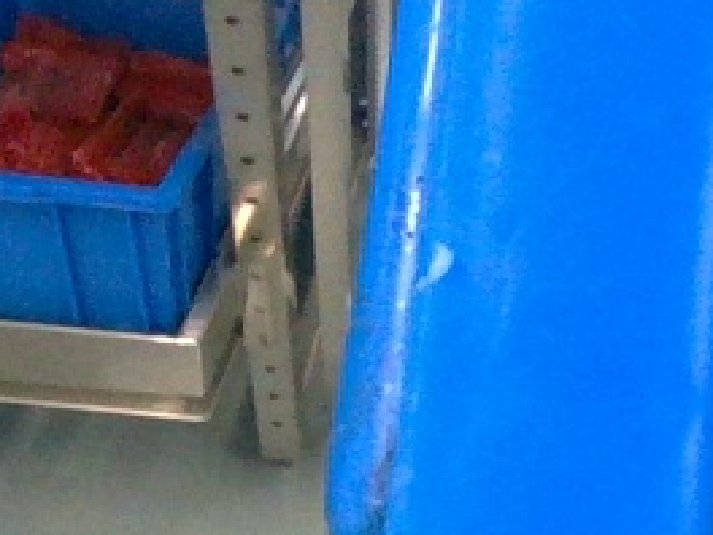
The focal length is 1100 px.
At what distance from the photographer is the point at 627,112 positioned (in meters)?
0.064

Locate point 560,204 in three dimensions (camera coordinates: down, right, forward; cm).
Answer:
(-0.4, 1.2, 6.3)

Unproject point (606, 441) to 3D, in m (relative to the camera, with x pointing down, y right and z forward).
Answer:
(0.010, 0.014, 0.060)

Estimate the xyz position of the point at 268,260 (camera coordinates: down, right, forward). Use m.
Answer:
(-0.006, -0.085, 1.148)

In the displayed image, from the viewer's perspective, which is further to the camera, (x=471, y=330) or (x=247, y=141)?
(x=247, y=141)

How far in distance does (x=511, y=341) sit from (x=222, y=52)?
3.221ft

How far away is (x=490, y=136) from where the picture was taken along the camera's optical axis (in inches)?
2.55

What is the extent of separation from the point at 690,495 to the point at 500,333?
0.047ft

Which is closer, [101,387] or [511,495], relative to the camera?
[511,495]

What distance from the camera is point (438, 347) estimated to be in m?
0.062

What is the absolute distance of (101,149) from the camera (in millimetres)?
1224

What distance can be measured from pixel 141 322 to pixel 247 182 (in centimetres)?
16.6

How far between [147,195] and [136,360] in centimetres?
16.5

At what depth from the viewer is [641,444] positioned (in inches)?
2.37

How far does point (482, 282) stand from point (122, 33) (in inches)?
55.07

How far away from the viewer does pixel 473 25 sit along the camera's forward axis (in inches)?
2.62

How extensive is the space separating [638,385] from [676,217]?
0.010 metres

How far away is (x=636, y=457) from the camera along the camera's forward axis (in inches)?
2.37

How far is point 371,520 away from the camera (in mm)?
65

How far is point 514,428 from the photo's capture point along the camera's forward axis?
0.061 metres

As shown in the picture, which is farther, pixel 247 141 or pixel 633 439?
pixel 247 141
